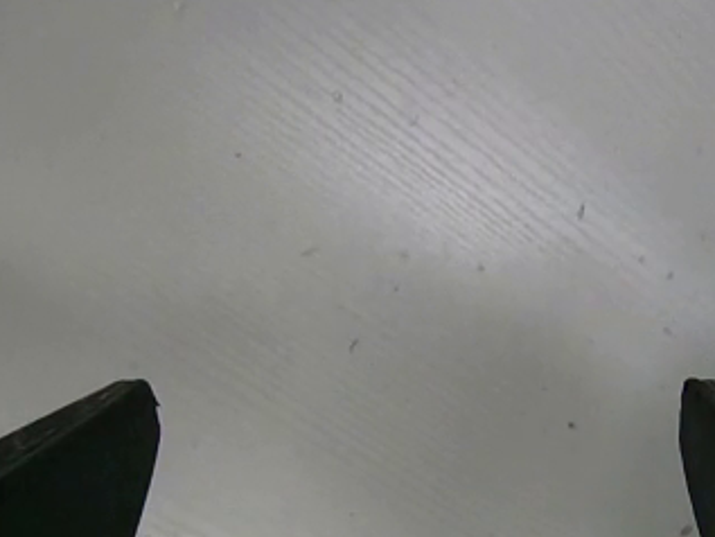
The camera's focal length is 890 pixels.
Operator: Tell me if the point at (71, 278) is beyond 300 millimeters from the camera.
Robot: Nope.
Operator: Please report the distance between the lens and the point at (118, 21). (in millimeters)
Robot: 239 millimeters.
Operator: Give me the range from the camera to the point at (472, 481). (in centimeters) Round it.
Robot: 29 centimeters.
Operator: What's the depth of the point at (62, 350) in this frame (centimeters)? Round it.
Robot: 24 centimeters.
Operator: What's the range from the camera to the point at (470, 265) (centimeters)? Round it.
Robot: 28 centimeters.
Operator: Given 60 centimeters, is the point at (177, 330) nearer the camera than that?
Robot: Yep.
